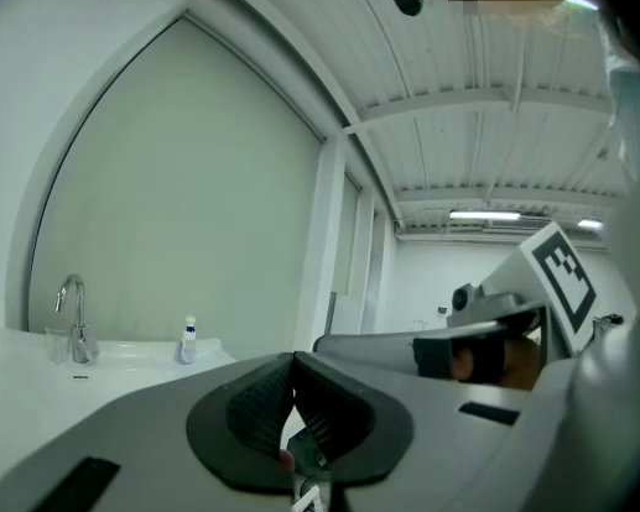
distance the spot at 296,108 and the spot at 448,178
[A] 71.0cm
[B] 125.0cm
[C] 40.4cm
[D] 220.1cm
D
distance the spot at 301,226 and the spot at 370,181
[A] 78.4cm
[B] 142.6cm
B
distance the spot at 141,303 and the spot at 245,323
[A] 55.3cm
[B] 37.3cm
A
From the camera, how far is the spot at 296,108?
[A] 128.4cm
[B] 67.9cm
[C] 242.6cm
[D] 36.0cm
A
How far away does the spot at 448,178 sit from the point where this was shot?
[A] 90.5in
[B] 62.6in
A
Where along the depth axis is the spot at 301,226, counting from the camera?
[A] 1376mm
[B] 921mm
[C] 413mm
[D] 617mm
A
